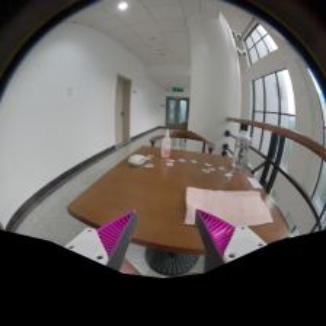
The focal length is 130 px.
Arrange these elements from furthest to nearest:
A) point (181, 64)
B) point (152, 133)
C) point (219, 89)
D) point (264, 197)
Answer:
1. point (152, 133)
2. point (181, 64)
3. point (219, 89)
4. point (264, 197)

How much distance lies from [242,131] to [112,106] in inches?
122.68

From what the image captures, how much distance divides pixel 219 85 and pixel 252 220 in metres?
1.79

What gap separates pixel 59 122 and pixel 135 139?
3.28 metres

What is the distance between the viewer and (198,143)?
189.3 cm

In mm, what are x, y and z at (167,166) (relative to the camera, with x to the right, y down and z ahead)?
(23, 19, 606)

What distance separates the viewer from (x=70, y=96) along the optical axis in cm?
147.9

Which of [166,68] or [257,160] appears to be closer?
[257,160]

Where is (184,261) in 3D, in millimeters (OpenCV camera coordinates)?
(157, 743, 730)

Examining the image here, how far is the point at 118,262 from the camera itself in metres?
0.07

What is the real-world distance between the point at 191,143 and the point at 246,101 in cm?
559.3

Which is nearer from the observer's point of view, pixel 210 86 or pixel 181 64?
pixel 210 86

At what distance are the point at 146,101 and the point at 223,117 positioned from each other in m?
4.29

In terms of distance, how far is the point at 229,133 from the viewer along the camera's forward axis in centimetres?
150.2

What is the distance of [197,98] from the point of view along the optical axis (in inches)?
65.93

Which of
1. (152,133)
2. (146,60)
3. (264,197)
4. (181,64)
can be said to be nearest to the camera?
(264,197)

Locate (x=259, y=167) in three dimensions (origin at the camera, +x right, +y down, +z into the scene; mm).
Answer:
(671, 38, 695)

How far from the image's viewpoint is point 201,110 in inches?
65.42

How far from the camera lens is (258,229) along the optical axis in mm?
234

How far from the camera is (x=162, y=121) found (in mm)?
7460

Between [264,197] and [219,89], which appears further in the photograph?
[219,89]

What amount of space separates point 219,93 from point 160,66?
4294 mm

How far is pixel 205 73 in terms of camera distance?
1459 millimetres
